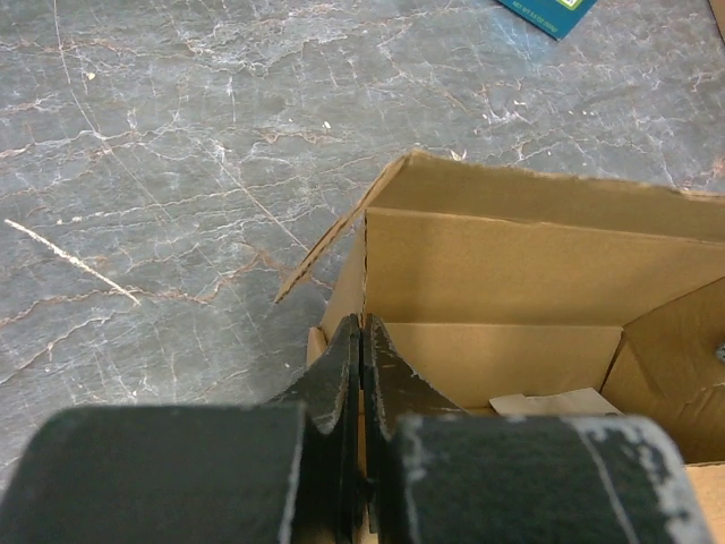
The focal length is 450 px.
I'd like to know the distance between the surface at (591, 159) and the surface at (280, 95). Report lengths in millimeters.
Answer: 224
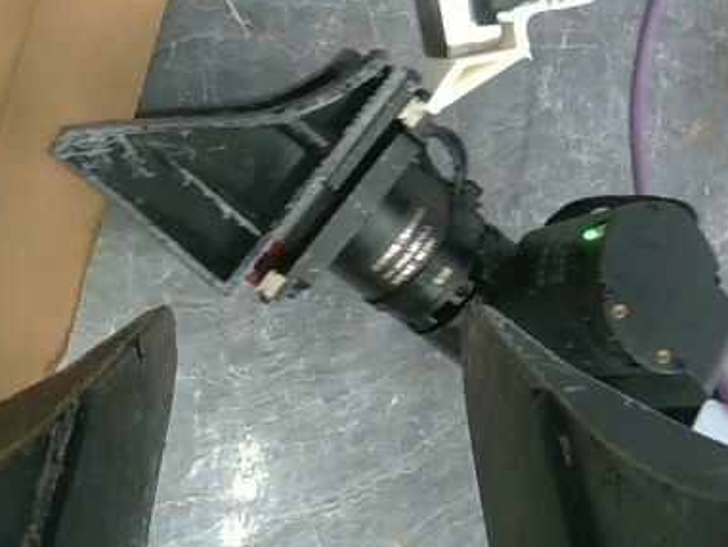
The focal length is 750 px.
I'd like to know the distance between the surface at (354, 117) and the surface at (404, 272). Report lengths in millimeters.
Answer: 64
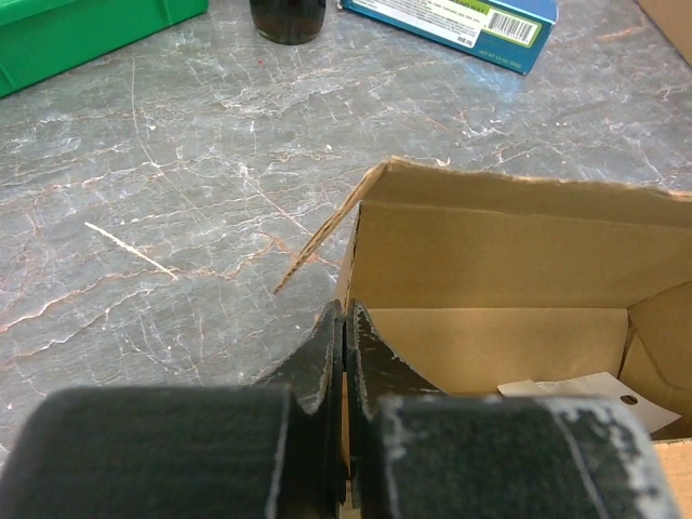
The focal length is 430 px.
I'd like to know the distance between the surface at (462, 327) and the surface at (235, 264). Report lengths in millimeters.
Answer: 135
